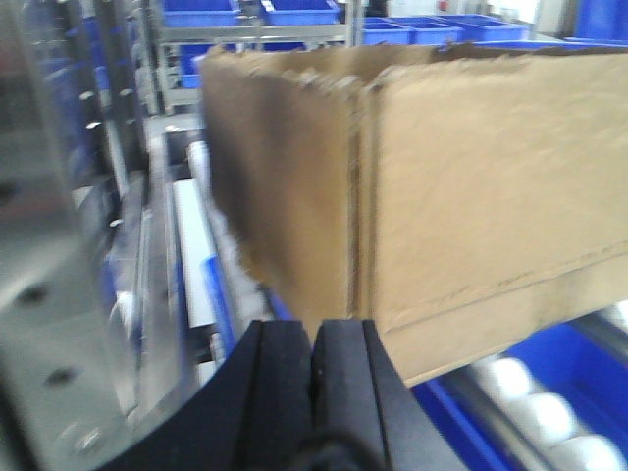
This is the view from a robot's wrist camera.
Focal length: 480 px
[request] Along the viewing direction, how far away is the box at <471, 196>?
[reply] 0.248m.
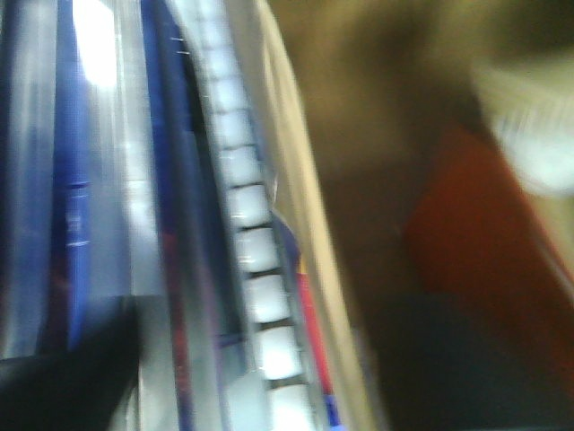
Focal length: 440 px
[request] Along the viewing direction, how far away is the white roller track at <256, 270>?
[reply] 0.315m.
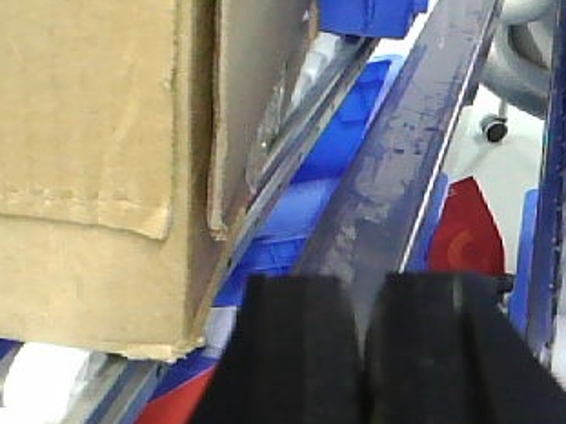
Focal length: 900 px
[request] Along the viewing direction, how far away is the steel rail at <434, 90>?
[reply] 0.471m.
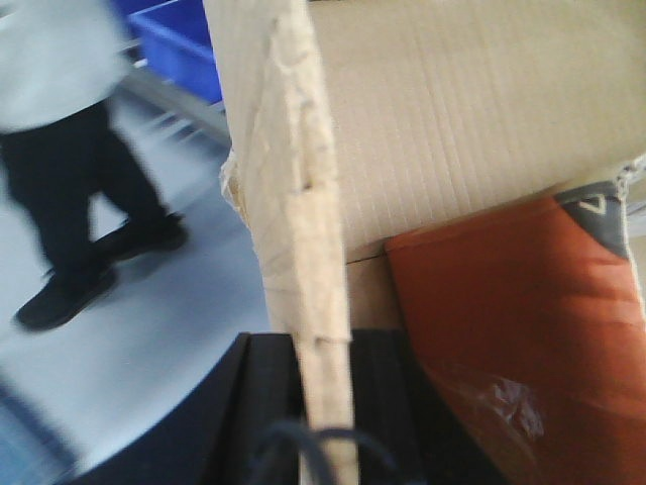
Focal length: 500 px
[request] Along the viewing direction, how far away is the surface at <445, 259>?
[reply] 0.247m.
